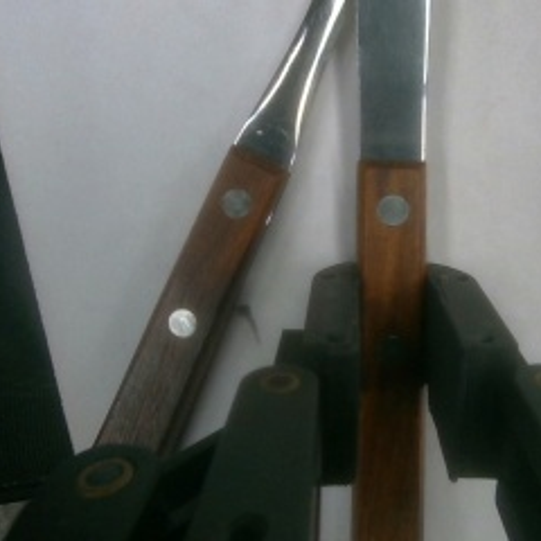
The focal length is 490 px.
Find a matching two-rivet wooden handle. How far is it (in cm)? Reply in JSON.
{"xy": [197, 305], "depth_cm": 10.3}
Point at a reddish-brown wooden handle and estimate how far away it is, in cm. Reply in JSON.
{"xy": [388, 294], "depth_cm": 8.8}
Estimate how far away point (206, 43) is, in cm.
10.5
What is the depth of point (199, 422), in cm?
11.2
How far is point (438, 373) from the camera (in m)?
0.08
